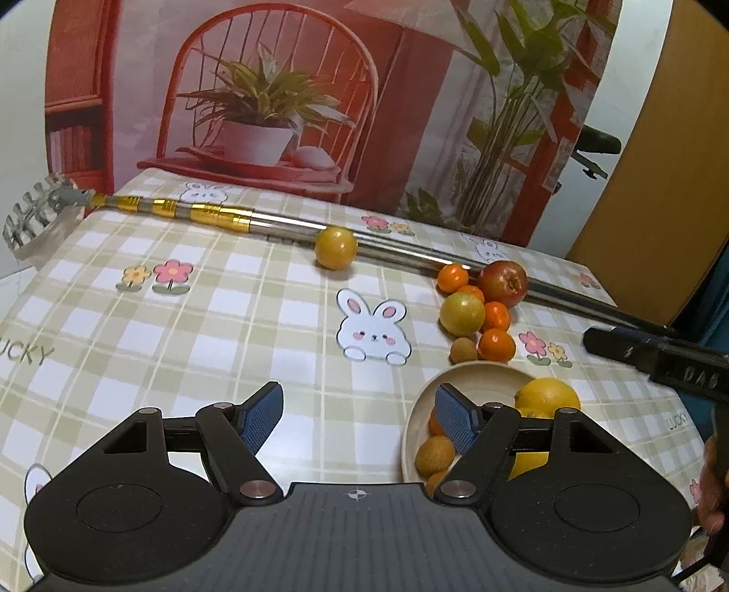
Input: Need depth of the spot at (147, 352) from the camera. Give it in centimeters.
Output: 22.7 centimeters
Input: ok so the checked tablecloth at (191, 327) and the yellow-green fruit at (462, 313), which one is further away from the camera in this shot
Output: the yellow-green fruit
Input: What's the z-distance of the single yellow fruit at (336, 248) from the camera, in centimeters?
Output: 34.8 centimeters
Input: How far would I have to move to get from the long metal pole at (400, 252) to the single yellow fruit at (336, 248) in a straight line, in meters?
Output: 0.093 meters
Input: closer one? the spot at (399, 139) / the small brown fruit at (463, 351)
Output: the small brown fruit at (463, 351)
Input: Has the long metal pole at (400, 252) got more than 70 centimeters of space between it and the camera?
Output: no
